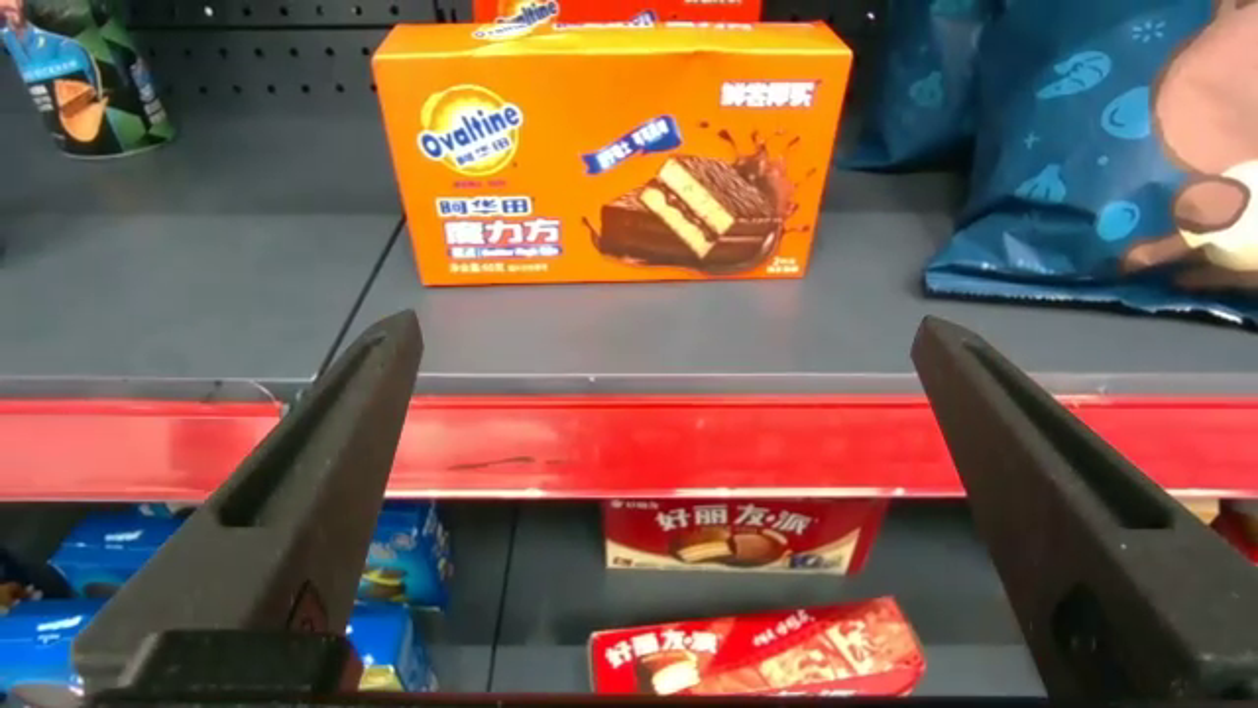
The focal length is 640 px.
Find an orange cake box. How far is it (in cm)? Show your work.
Location: (614, 150)
Opposite edges: (392, 154), (830, 154)
Apparent size = 830 - 392 = 438 px
Actual size ≈ 20.4 cm
Depth = focal length * actual size / apparent size = 640 * 20.4 / 438 = 29.8 cm
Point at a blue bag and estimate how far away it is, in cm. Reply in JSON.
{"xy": [1111, 215], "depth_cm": 29.1}
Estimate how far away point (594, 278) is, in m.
0.340
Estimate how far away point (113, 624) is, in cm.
6.1
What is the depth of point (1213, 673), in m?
0.063
